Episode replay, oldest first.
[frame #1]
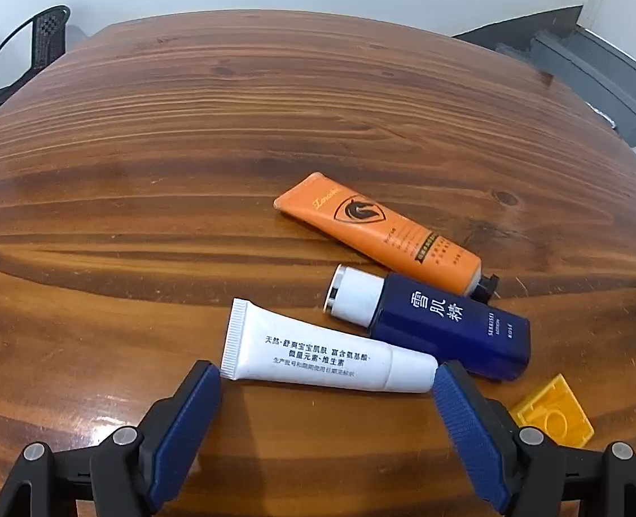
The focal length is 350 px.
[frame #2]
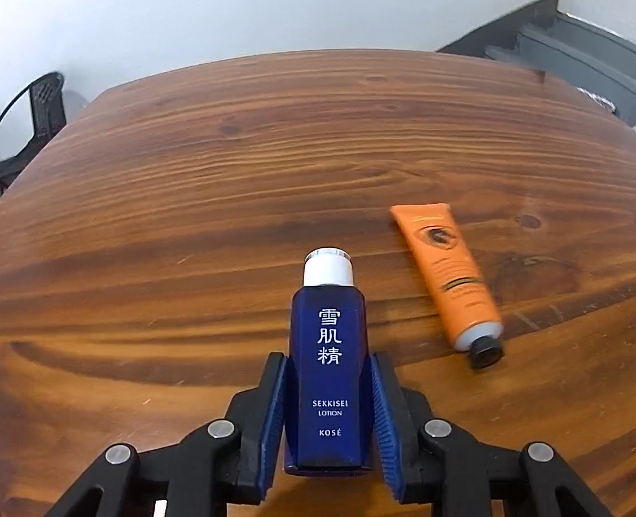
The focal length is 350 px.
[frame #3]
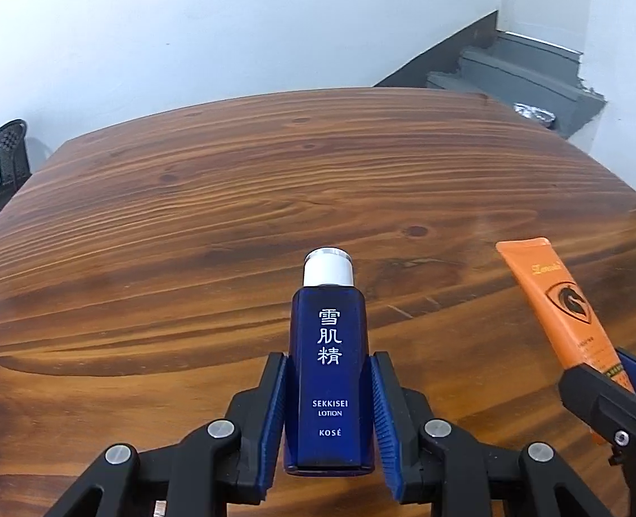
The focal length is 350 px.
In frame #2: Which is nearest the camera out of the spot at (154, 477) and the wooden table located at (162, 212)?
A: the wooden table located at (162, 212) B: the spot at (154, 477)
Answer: B
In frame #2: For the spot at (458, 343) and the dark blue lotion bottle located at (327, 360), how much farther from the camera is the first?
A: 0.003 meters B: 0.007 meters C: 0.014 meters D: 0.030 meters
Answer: D
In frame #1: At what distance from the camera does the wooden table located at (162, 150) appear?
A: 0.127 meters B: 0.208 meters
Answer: B
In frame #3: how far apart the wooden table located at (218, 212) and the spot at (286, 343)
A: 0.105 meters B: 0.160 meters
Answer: B
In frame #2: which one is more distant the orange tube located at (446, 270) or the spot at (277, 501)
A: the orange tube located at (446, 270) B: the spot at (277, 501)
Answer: A
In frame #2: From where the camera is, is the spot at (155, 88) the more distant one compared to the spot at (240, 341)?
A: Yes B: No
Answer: A
